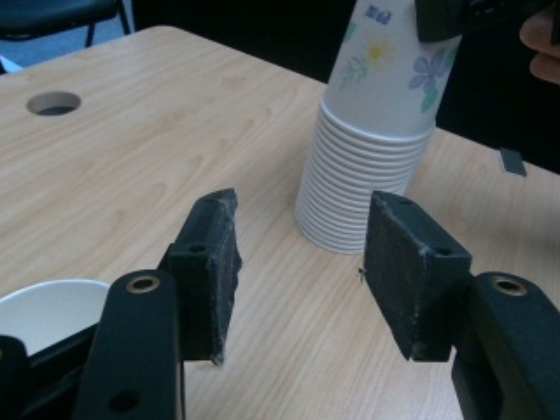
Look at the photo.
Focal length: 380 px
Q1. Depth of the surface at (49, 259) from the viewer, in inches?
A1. ~9.5 inches

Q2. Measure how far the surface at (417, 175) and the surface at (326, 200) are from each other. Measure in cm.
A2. ~15.4 centimeters

